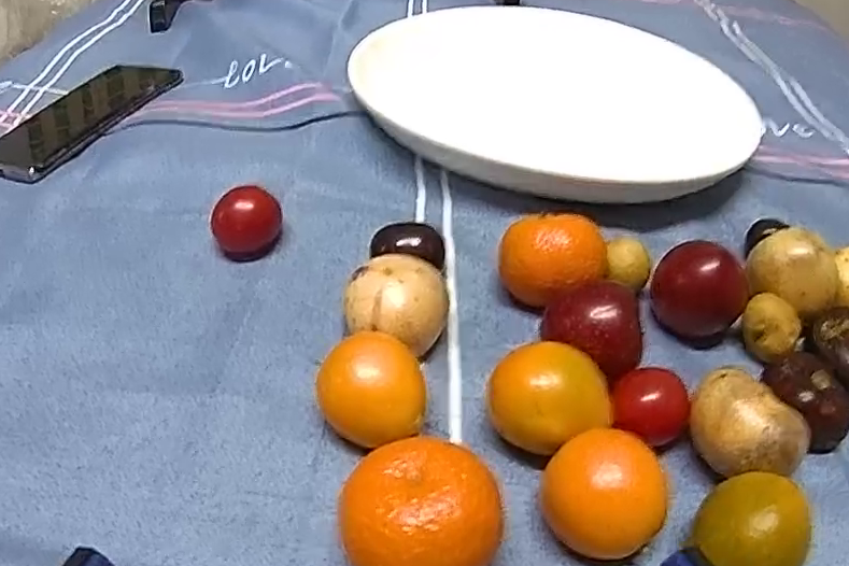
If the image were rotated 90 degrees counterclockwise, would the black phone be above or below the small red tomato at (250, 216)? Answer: Below.
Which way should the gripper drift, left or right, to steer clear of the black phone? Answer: Right.
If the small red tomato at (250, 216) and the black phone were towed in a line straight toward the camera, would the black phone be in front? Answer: No.
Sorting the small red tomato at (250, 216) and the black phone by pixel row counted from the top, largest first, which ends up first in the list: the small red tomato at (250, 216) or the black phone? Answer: The small red tomato.
